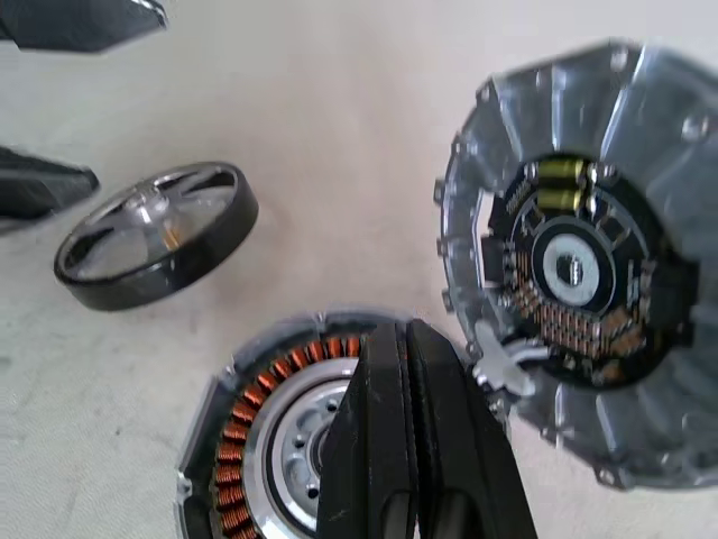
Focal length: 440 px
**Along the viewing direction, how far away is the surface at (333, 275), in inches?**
7.6 inches

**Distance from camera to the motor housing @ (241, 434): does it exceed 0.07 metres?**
yep

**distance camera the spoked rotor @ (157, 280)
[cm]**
15.3 centimetres

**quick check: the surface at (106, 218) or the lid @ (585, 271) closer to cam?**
the lid @ (585, 271)

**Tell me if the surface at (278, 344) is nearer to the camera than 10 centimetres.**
nope

